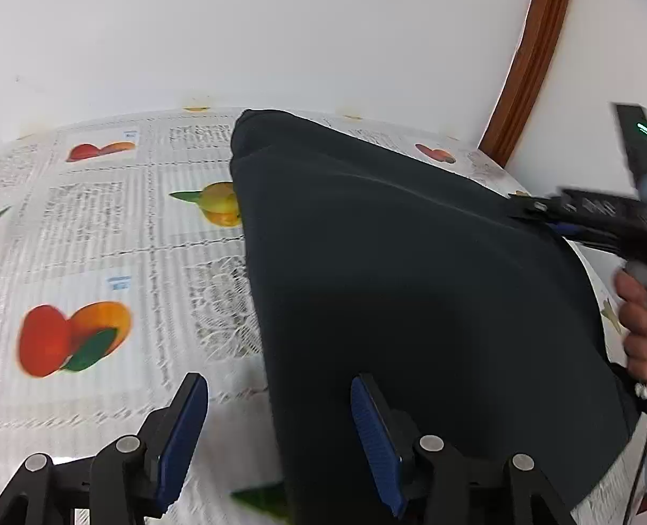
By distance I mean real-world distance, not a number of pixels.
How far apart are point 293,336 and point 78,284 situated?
139 mm

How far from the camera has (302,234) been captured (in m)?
0.181

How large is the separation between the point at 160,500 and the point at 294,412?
0.224 ft

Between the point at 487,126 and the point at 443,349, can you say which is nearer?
the point at 443,349

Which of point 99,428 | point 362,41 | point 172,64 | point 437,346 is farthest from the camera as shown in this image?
point 362,41

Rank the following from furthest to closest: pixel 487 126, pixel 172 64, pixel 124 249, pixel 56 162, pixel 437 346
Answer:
pixel 487 126 → pixel 172 64 → pixel 56 162 → pixel 124 249 → pixel 437 346

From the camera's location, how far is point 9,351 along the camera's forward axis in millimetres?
115

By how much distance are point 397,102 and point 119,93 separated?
0.458 m

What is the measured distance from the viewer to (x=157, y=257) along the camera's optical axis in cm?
19.1

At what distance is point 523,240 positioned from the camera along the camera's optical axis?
23.0cm

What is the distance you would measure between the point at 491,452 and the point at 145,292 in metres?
0.204

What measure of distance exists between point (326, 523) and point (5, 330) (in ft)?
0.656

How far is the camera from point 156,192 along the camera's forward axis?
241mm

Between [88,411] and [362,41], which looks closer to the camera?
[88,411]

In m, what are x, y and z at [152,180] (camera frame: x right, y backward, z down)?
(-0.146, -0.254, -0.076)

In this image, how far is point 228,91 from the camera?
0.421 meters

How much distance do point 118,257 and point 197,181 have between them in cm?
10.7

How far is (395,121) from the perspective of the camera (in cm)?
55.9

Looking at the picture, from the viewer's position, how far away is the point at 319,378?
0.128 m

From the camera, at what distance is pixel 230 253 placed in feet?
0.677

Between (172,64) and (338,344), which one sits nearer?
(338,344)

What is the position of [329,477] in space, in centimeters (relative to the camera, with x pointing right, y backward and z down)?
(0.5, -10.2, 7.8)

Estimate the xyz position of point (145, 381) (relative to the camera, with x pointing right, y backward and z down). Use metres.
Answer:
(-0.083, -0.132, 0.056)
